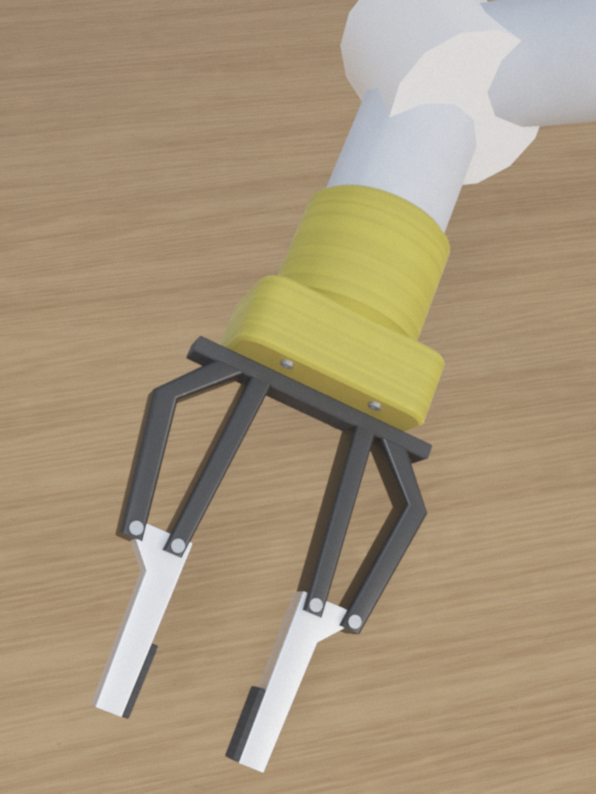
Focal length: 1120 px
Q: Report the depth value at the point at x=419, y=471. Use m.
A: 0.596 m
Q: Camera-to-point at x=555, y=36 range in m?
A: 0.398 m
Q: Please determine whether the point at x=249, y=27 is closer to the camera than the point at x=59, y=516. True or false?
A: False
